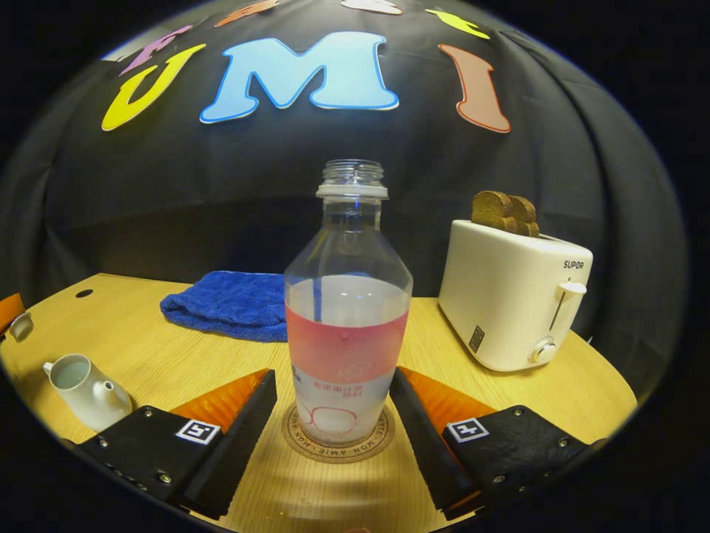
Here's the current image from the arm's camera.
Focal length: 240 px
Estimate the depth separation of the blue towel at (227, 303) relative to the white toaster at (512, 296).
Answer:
9.3 centimeters
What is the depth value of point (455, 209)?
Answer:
38.1 centimeters
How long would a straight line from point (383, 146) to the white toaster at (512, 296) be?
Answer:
31.1 centimeters
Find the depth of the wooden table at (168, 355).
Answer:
18.9 centimeters
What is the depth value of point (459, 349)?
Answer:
26.0 centimeters
